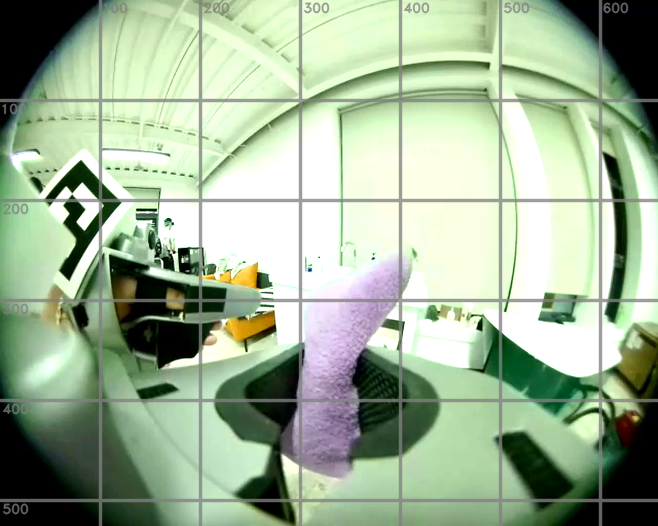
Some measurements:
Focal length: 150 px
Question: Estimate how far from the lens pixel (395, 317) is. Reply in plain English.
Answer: That's 70.5cm.

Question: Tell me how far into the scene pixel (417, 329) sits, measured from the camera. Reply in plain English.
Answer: I'd say 105.1cm.

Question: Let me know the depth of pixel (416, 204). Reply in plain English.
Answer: The depth is 112.9cm.

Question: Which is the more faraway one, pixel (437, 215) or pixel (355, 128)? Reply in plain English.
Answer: I think pixel (355, 128).

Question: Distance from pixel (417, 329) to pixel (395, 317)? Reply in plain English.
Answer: Somewhere around 54.7cm.

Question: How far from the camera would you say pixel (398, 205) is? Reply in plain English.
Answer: Somewhere near 120.3cm.

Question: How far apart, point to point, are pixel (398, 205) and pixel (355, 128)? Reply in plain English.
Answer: Just about 95.0cm.

